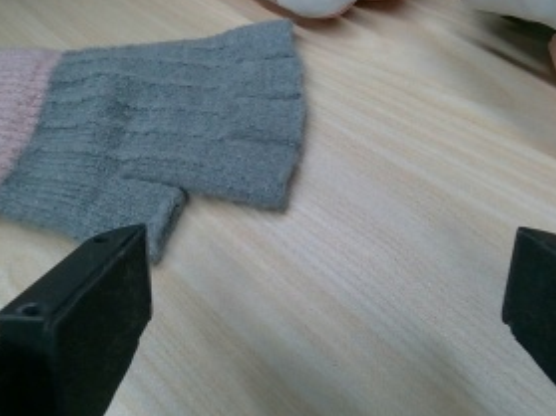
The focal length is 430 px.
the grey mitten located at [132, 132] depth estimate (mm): 164
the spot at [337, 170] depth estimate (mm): 157
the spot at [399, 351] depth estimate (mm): 122
